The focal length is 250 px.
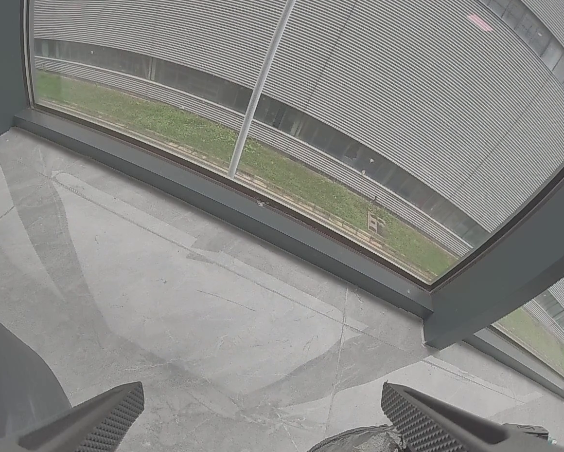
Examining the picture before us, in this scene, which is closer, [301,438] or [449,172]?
[301,438]

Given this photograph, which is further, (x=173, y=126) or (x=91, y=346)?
(x=173, y=126)

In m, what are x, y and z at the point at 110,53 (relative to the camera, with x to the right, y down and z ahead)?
(-0.385, -0.421, 0.458)

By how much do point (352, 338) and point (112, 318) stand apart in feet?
1.563

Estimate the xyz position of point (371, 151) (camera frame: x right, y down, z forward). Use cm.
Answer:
(17.9, -15.1, 49.6)

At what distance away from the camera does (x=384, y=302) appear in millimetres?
625

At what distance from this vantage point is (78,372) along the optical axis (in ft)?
0.861

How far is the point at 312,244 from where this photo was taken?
0.594 m

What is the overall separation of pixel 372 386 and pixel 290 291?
0.266 metres

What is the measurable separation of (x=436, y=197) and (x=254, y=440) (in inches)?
22.91

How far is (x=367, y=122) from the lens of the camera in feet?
1.509

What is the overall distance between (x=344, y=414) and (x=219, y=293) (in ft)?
1.086

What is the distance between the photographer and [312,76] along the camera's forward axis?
1.423 feet

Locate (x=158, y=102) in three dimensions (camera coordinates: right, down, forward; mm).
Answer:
(-278, -297, 525)

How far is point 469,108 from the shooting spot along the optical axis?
38.6 centimetres

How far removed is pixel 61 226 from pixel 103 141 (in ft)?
0.905

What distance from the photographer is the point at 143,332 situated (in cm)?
35.1

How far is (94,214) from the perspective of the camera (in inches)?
18.24

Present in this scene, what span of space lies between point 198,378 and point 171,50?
62.4cm

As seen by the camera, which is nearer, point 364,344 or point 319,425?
point 319,425

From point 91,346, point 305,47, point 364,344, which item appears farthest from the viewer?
point 364,344

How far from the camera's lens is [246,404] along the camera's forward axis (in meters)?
0.336

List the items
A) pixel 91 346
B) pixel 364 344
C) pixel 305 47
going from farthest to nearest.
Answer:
pixel 364 344 → pixel 305 47 → pixel 91 346
